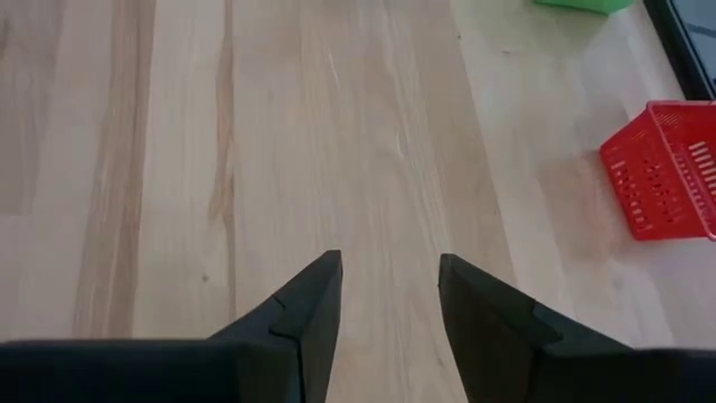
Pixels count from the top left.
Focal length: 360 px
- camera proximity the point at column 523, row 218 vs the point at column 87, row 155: The point at column 87, row 155.
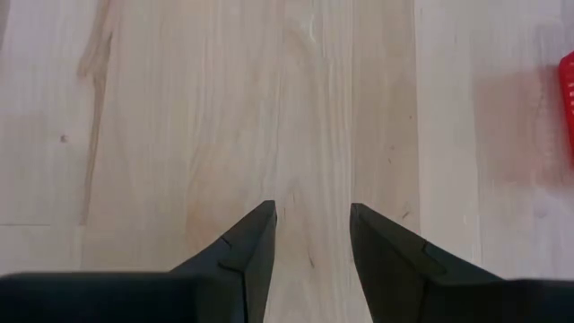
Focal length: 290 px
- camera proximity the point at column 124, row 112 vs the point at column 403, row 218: The point at column 124, row 112.
